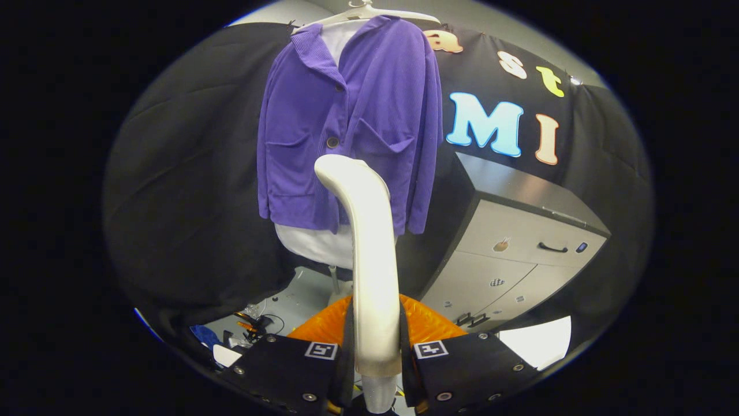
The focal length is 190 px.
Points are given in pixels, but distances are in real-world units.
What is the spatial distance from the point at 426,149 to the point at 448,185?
239 mm

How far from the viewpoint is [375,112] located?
28.1cm

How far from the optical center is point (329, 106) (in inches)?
10.87

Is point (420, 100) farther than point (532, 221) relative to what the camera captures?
No

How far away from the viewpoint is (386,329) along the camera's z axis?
0.304 feet

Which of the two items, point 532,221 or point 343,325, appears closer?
point 343,325

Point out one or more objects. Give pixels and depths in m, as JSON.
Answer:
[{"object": "purple jacket", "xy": [369, 109], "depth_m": 0.275}, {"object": "steamer", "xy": [369, 253], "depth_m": 0.122}]

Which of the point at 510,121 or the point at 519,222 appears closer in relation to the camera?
the point at 519,222

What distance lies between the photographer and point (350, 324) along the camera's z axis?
0.094 m

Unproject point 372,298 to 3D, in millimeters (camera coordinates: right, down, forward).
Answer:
(-2, 58, 106)

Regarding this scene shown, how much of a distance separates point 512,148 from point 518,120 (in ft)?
0.568

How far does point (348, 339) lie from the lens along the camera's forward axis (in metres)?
0.078

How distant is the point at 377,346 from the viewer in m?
0.084

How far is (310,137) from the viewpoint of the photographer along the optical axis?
31.6cm

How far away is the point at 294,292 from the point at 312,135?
4.104ft

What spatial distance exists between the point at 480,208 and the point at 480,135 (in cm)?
58.4

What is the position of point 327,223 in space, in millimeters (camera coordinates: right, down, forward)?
(-99, 18, 380)

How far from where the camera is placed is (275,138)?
327mm
